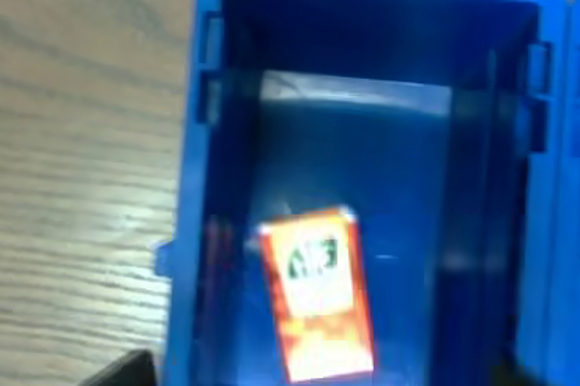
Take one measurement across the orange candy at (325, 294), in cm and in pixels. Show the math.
Real span ≈ 3.3 cm
Edges: (272, 303), (364, 288)
Apparent span = √((364 − 272)² + (303 − 288)²) = 93 px
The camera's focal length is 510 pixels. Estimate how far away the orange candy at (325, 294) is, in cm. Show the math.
Distance from the camera = focal length × real span ÷ apparent span = 510 × 3.3 ÷ 93 = 18.1 cm
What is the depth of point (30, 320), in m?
0.213
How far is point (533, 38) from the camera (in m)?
0.142
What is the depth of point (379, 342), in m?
0.213
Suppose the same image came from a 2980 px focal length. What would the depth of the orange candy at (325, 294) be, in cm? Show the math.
Distance from the camera = focal length × real span ÷ apparent span = 2980 × 3.3 ÷ 93 = 105.7 cm
